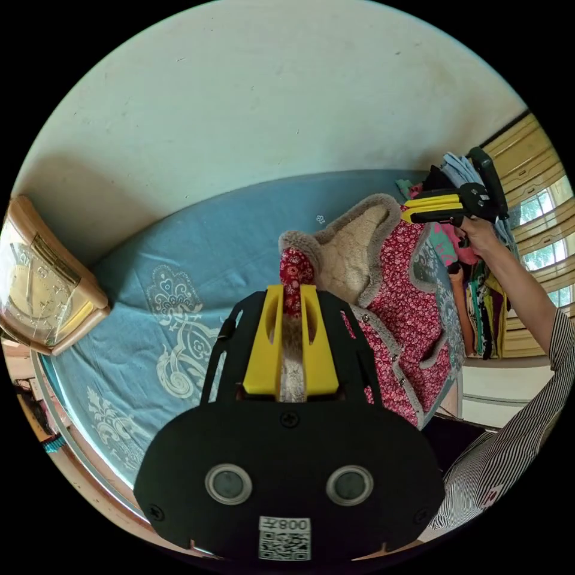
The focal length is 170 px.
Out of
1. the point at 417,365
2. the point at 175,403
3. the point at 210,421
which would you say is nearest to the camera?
the point at 210,421

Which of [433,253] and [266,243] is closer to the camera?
[266,243]

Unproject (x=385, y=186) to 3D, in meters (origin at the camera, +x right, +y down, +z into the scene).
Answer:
(0.370, -0.418, 0.515)

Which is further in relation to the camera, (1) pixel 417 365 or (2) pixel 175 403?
(1) pixel 417 365

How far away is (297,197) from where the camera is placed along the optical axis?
0.41 meters

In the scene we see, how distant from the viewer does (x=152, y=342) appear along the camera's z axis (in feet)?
0.95

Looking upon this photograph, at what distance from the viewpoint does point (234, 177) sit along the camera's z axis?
0.34 meters

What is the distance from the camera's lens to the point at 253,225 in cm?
36.8

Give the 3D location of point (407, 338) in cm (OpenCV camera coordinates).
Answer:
(33.7, 12.7, 40.5)

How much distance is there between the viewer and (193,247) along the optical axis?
13.12 inches

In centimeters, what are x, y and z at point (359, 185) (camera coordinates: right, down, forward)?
(23.2, -36.4, 47.3)

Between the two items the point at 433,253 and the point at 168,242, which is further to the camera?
the point at 433,253

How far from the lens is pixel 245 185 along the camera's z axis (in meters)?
0.38

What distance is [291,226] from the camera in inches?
15.31

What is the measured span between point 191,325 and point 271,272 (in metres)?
0.21

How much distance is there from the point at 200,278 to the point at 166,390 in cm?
27.2

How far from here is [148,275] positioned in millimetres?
303

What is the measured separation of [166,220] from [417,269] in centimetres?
78.1

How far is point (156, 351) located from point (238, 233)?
1.073ft

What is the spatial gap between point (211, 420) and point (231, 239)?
1.200ft

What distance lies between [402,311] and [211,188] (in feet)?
1.95

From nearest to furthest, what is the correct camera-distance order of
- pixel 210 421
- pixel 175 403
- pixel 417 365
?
pixel 210 421
pixel 175 403
pixel 417 365

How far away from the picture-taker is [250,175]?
35.3 cm
